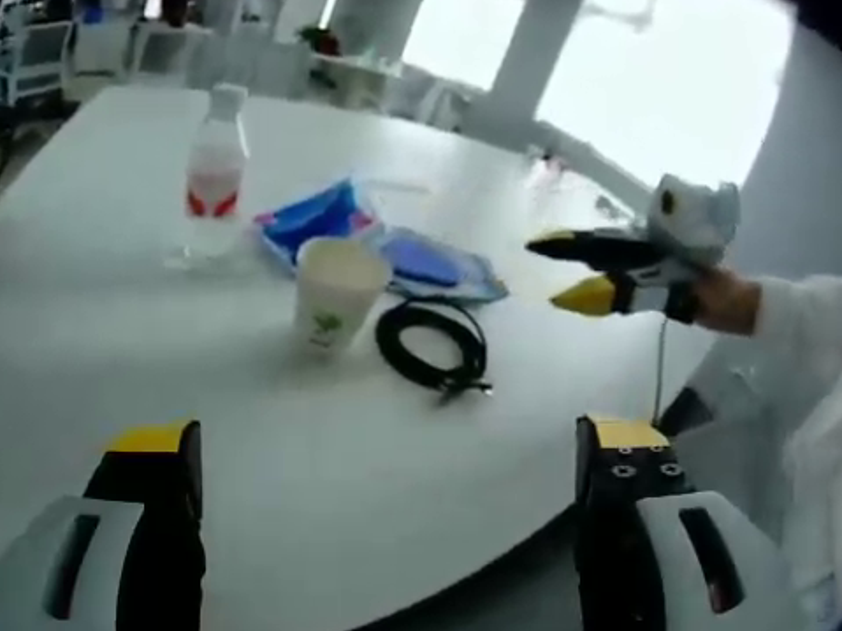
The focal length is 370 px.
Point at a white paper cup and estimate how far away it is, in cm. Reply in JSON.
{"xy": [338, 311], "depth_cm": 27.7}
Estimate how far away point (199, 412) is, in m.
0.226
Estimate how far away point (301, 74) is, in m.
1.306
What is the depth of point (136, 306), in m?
0.276
